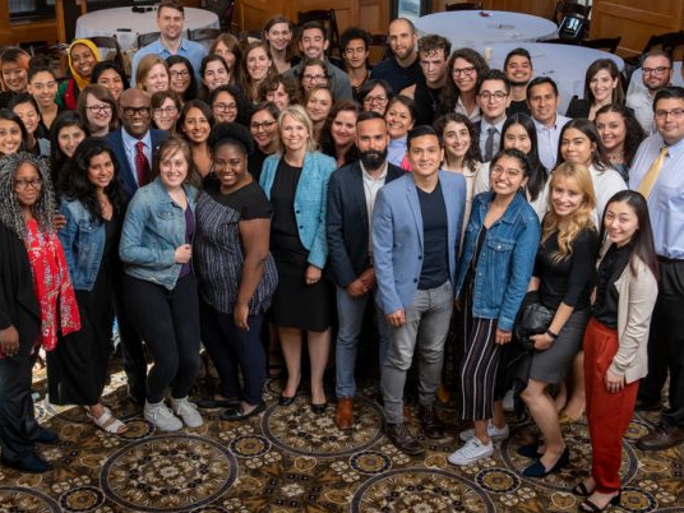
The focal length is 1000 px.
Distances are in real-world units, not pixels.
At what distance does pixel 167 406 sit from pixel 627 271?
257 centimetres

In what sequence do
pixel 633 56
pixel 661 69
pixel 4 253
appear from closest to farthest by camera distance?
pixel 4 253 → pixel 661 69 → pixel 633 56

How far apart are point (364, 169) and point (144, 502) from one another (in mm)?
1917

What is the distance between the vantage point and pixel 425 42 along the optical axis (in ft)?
20.9

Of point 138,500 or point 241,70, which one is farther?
point 241,70

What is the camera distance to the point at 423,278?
4800mm

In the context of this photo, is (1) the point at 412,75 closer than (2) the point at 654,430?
No

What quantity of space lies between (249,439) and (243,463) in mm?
229

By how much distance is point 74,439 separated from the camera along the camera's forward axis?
5.19 meters

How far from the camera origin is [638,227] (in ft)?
14.1

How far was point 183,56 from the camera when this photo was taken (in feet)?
22.2

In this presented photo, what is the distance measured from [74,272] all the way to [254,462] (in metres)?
1.30

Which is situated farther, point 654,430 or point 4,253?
point 654,430

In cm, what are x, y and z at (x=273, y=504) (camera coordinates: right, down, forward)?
(-32, 116, 469)

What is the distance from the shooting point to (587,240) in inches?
176

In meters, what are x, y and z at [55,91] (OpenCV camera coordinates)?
(-1.73, -1.00, 5.96)

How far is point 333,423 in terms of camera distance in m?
5.38

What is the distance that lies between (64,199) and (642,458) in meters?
3.13

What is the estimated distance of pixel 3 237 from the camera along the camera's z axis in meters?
4.33

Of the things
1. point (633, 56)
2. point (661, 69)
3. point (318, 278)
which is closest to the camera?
point (318, 278)

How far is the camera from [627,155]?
5382 millimetres

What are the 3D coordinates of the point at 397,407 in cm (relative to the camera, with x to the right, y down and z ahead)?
(28, 78, 516)

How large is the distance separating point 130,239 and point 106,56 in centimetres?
600
